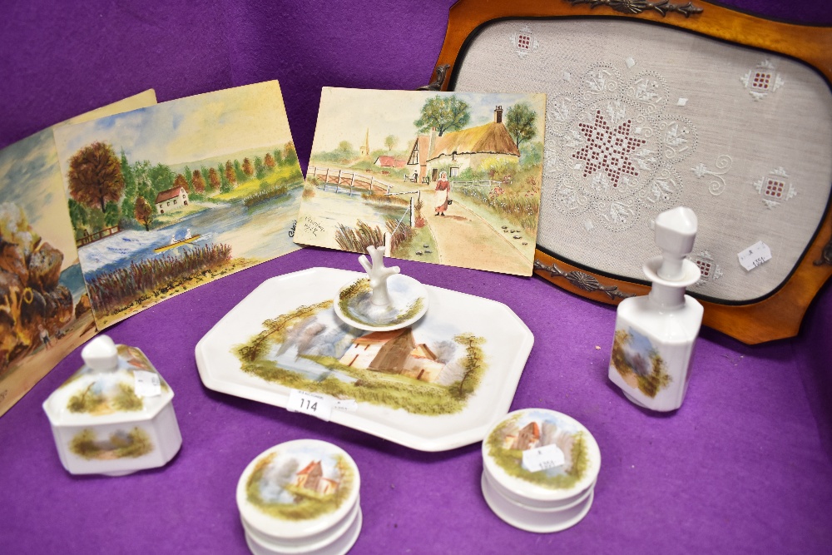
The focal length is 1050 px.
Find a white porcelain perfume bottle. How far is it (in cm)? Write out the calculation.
Pixel: (661, 321)
Opposite edges: (644, 406), (682, 206)
Span in the image = sqrt((682 - 644)^2 + (406 - 206)^2) = 204 px
Actual span ≈ 16.3 cm
Distance = focal length * actual span / span in the image = 1050 * 16.3 / 204 = 83.9 cm
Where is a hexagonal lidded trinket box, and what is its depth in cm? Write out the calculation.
Pixel: (113, 413)
Opposite edges: (100, 335), (123, 473)
Span in the image = sqrt((123 - 100)^2 + (473 - 335)^2) = 140 px
Actual span ≈ 10.5 cm
Distance = focal length * actual span / span in the image = 1050 * 10.5 / 140 = 78.8 cm
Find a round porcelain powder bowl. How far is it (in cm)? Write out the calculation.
Pixel: (540, 470)
Opposite edges: (527, 408), (553, 530)
Span in the image = sqrt((553 - 527)^2 + (530 - 408)^2) = 125 px
Actual span ≈ 9.2 cm
Distance = focal length * actual span / span in the image = 1050 * 9.2 / 125 = 77.3 cm
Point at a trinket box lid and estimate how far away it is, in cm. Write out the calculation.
Pixel: (108, 387)
Opposite edges: (43, 405), (160, 375)
Span in the image = sqrt((160 - 43)^2 + (405 - 375)^2) = 121 px
Actual span ≈ 9.0 cm
Distance = focal length * actual span / span in the image = 1050 * 9.0 / 121 = 78.1 cm
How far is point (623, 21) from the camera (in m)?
0.93
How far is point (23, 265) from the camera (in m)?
0.89
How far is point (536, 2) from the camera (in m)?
0.98
